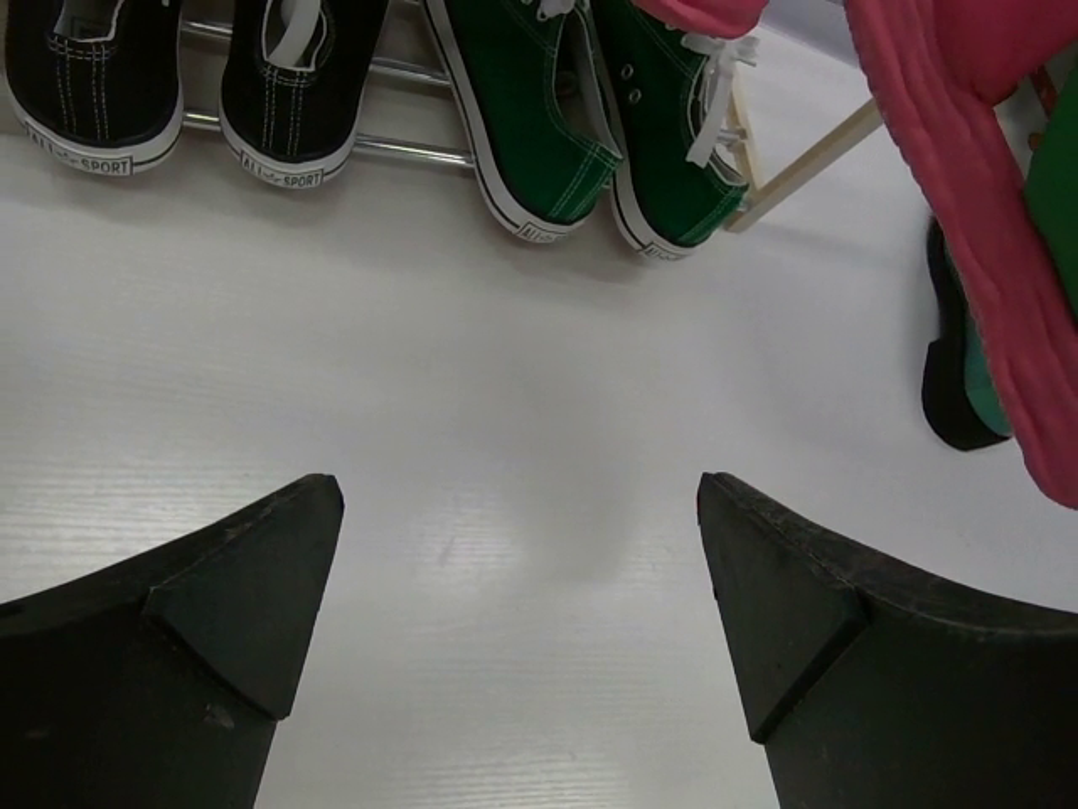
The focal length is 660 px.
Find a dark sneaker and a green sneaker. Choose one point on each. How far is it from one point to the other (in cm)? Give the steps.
Dark sneaker: at (300, 54), depth ≈ 29.1 cm
Green sneaker: at (544, 172), depth ≈ 35.3 cm
Offset across the image ≈ 11.3 cm
Depth offset = 35.3 - 29.1 = 6.2 cm
Total distance = sqrt(offset across the image^2 + depth offset^2) = sqrt(11.3^2 + 6.2^2) = 12.9 cm
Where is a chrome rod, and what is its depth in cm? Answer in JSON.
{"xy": [196, 118], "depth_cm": 34.0}
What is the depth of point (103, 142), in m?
0.280
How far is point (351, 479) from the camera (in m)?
0.341
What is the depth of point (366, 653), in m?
0.322
